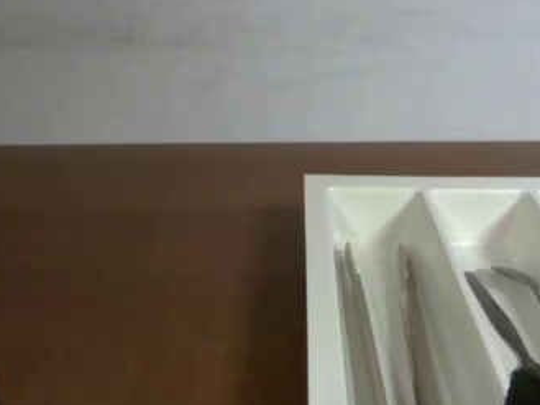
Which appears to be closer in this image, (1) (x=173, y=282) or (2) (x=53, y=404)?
(2) (x=53, y=404)

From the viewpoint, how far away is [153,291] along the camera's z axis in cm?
38.7

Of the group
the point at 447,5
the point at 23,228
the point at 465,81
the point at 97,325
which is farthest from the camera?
the point at 465,81

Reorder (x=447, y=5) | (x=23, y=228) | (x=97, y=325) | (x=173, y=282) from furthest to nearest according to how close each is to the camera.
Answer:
(x=447, y=5) > (x=23, y=228) > (x=173, y=282) > (x=97, y=325)

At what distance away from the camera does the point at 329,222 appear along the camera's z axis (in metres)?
0.383

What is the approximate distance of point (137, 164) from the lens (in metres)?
0.574

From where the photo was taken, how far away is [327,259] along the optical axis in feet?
1.114

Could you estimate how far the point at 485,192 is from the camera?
1.373ft

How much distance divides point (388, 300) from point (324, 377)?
141 millimetres

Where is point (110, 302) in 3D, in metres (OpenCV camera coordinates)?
(-0.114, 0.072, 0.376)

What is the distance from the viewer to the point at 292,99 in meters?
0.595

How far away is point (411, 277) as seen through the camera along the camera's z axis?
0.395m

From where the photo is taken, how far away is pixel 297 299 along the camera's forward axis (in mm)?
379

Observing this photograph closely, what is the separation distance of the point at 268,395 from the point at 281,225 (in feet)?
0.606

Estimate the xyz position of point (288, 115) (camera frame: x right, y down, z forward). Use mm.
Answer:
(20, -98, 604)

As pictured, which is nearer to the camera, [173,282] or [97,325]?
[97,325]

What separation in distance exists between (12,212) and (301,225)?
0.268m

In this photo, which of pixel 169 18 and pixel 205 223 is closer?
pixel 205 223

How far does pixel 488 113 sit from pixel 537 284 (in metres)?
0.279

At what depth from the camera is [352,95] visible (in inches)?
23.36

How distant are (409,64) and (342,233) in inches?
9.52

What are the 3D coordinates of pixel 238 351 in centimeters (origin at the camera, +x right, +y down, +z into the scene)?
(-2.0, 9.4, 33.4)

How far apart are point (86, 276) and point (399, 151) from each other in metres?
0.361
